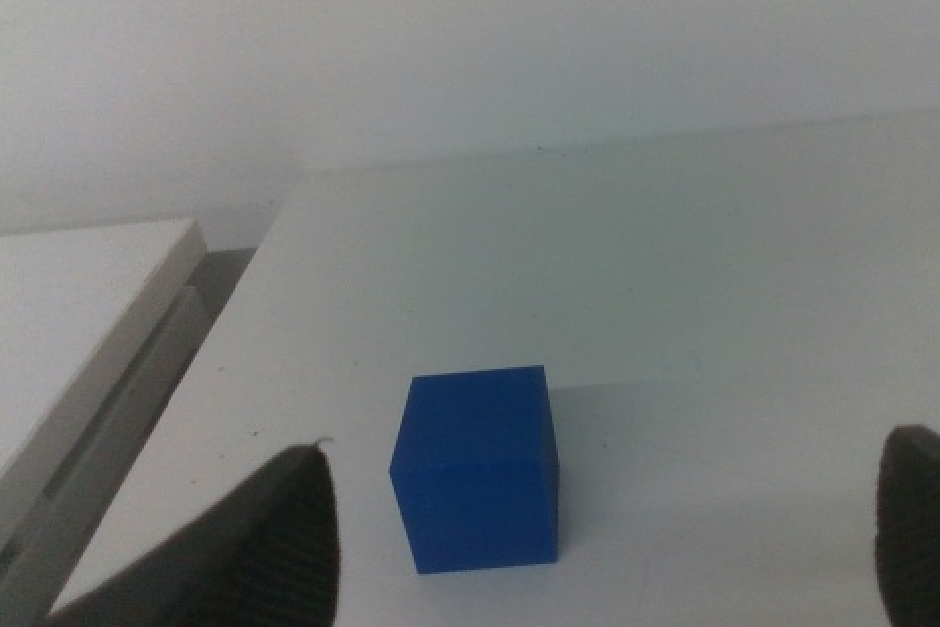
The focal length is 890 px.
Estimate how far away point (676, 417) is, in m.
0.38
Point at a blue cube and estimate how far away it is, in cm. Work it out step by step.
Pixel: (473, 470)
Edge pixels: (465, 374), (482, 566)
Apparent size = sqrt((482 - 465)**2 + (566 - 374)**2) = 193 px
Real size ~ 6.7 cm
Distance from the camera = focal length * real size / apparent size = 890 * 6.7 / 193 = 30.9 cm
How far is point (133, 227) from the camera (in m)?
0.58
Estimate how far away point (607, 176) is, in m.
0.58
